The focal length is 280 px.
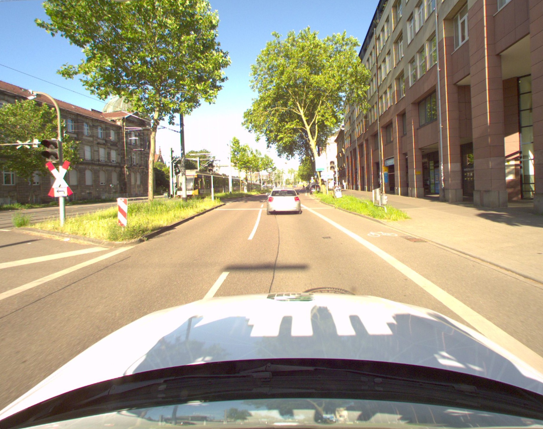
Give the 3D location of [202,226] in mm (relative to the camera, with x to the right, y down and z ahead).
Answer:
(-2589, 415, 11218)

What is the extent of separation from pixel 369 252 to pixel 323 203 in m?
16.0

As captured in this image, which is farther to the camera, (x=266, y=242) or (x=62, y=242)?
(x=62, y=242)

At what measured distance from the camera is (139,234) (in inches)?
335

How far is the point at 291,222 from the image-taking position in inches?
467

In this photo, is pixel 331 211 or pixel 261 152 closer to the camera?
pixel 331 211

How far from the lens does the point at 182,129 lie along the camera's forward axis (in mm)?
20549

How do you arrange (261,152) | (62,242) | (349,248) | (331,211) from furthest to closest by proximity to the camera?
(261,152) → (331,211) → (62,242) → (349,248)

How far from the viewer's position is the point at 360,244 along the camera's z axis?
730 centimetres

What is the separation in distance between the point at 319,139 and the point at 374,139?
18.9m

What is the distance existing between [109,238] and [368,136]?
116 ft

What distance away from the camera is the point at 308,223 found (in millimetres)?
11445

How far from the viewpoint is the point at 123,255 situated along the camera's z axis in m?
6.83

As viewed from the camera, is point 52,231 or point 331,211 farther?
point 331,211

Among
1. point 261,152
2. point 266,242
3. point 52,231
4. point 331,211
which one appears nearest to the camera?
point 266,242

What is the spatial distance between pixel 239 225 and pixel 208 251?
4038 millimetres

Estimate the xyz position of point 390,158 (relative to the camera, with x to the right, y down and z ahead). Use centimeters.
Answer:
(1305, -602, 2969)

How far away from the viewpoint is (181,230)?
408 inches

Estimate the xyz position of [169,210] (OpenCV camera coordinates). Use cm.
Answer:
(-510, -24, 1481)

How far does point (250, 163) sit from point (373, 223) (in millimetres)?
40080

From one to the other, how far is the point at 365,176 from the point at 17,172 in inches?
1932

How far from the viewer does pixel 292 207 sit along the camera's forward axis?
543 inches

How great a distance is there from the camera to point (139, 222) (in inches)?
382
